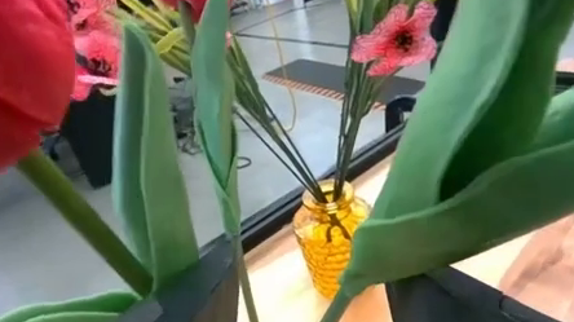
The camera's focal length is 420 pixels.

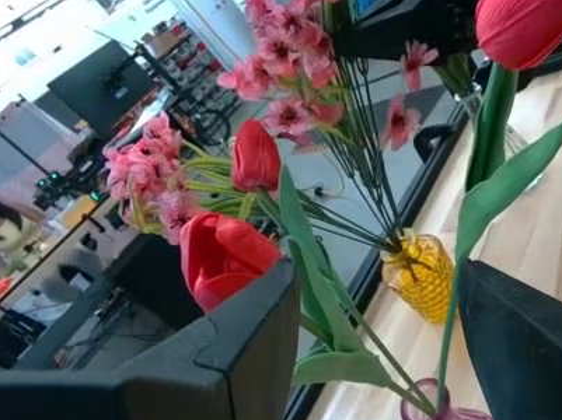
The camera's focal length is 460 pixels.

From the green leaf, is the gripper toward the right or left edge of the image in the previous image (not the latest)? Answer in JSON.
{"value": "right"}
